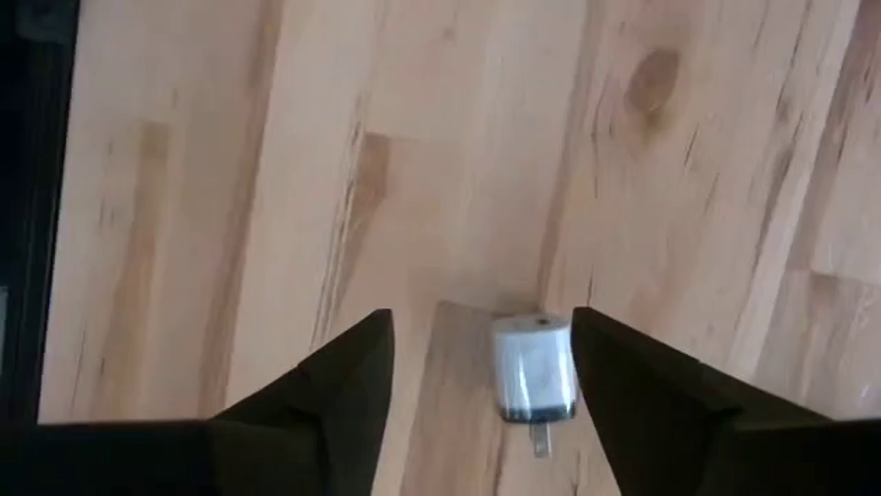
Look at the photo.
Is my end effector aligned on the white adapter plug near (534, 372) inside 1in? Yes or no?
no

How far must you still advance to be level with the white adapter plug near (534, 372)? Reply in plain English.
To be level with the white adapter plug near (534, 372), the gripper must still advance 3.8cm.

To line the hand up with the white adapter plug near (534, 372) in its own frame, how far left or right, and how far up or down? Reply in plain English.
The in-plane displacement from the gripper axis to the white adapter plug near (534, 372) amounts to 1.9cm right and 4.1cm down.

